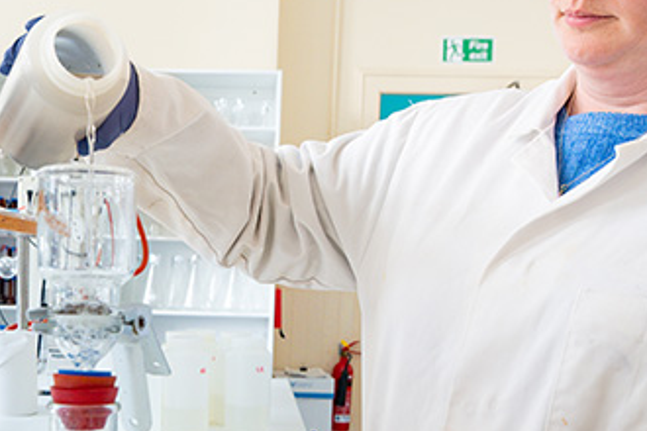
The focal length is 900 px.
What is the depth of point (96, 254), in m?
1.049
